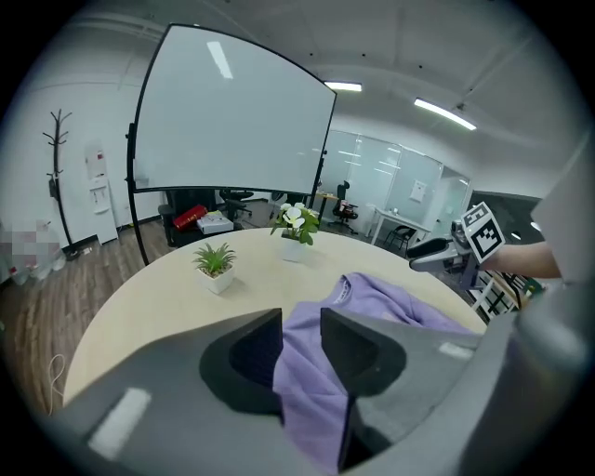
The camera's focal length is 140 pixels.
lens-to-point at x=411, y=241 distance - 2.93 m.
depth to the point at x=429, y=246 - 0.26 m.
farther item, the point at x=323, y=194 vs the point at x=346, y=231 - The point at x=346, y=231.
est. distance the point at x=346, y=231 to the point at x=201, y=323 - 3.43 m.
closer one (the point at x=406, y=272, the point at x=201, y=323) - The point at x=201, y=323.
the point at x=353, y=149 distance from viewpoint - 2.93 m.
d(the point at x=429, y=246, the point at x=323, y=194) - 2.47 m.
